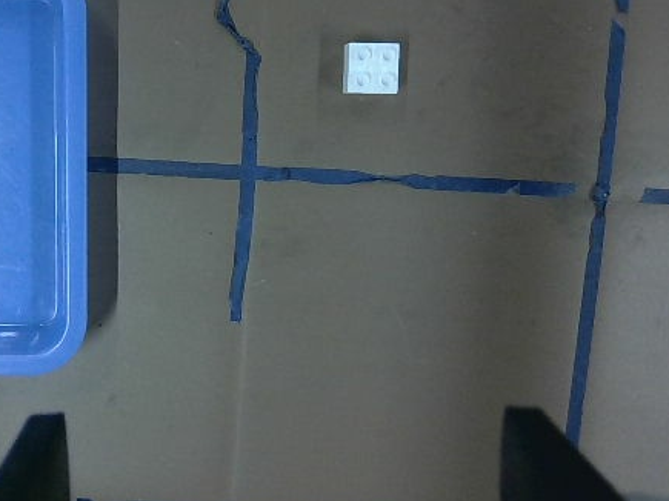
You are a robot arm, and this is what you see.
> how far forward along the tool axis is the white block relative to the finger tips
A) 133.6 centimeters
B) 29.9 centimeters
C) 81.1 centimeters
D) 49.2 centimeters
B) 29.9 centimeters
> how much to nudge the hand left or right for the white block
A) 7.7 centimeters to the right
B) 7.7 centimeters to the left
A) 7.7 centimeters to the right
